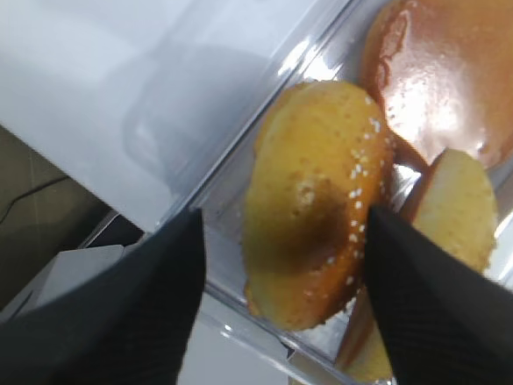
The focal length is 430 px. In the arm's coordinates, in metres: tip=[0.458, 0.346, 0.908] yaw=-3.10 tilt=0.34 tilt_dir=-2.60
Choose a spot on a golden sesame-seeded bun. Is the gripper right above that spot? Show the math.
Golden sesame-seeded bun: pixel (324, 153)
Going straight down, the gripper lands at: (285, 253)
Offset right in the image ≈ 0.013 m
Offset up in the image ≈ 0.027 m
Image right, in the arm's axes = (cos(yaw), sin(yaw)) = (cos(-3.10), sin(-3.10)) = (-0.999, -0.042)
Image up, in the arm's axes = (-sin(yaw), cos(yaw)) = (0.042, -0.999)
Move = offset right × image right + offset up × image up = 0.013 × (-0.999, -0.042) + 0.027 × (0.042, -0.999) = (-0.012, -0.028) m
New position = tip + move = (0.458, 0.346) + (-0.012, -0.028) = (0.446, 0.318) m
Length of the move = √((-0.012)² + (-0.028)²) = 0.030 m
Lined up (within 0.02 m)? 0.030 ≥ 0.02, so no
